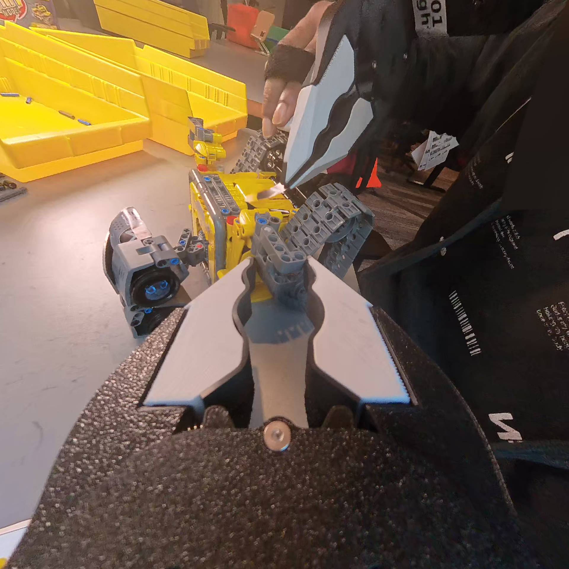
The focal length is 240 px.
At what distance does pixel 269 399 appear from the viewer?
0.621 feet

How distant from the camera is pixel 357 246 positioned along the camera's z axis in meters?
0.199

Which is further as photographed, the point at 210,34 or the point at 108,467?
the point at 210,34

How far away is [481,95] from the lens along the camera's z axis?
0.912 feet

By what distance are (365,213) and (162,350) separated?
160 mm

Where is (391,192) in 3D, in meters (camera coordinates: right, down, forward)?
(1.189, -1.018, 2.649)

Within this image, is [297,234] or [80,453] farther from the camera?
[297,234]

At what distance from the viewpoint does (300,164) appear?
0.179 m

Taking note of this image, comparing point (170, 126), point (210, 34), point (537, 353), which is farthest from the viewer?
point (210, 34)

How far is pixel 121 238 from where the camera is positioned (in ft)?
0.526

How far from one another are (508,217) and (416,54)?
0.218 metres

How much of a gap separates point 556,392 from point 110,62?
0.621 meters

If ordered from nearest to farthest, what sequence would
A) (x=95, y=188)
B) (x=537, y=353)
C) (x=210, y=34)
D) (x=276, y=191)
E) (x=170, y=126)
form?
1. (x=537, y=353)
2. (x=276, y=191)
3. (x=95, y=188)
4. (x=170, y=126)
5. (x=210, y=34)

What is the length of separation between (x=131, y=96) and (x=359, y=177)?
102.9 centimetres

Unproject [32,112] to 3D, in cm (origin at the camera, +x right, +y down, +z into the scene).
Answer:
(-42.3, -28.8, 40.0)

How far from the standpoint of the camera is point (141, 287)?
15.2cm

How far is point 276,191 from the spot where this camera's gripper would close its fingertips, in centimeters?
7.1

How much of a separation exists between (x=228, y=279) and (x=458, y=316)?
0.593 feet

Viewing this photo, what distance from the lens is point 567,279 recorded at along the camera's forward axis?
139 millimetres

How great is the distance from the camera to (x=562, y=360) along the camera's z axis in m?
0.124

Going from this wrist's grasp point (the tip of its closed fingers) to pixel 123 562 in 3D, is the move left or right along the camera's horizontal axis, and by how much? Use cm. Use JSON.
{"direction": "left", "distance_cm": 2.5}

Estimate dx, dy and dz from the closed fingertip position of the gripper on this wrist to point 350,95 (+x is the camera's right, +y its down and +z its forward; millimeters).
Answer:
(53, -137, 39)

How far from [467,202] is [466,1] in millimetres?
132

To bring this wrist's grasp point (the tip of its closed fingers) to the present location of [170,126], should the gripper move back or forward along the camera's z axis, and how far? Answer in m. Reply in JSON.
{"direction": "forward", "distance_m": 0.261}

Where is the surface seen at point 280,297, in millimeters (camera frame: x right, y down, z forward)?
(-4, 13, 250)

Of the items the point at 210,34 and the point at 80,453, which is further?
the point at 210,34

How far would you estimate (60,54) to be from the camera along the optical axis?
1.213ft
